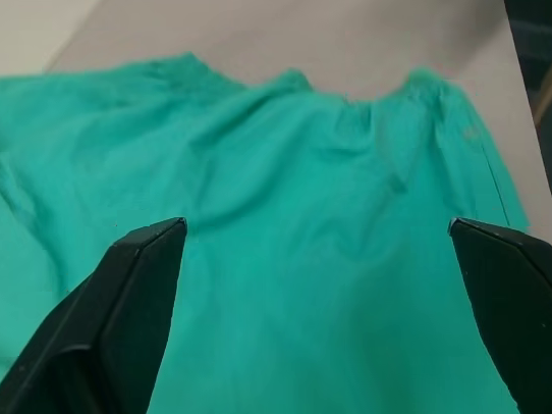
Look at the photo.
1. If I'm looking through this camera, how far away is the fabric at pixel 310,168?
Approximately 23.5 centimetres.
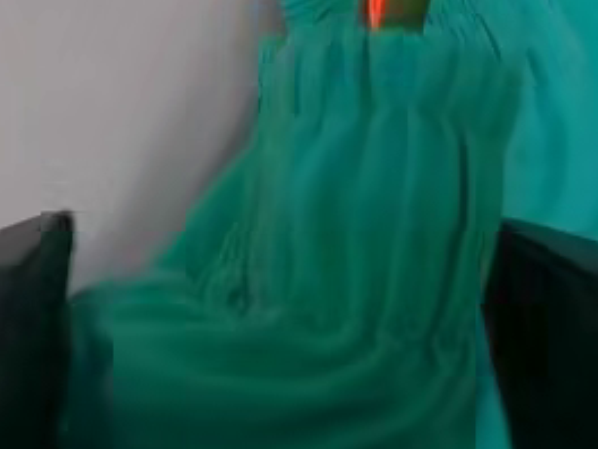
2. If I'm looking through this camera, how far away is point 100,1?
Approximately 24.1 centimetres.
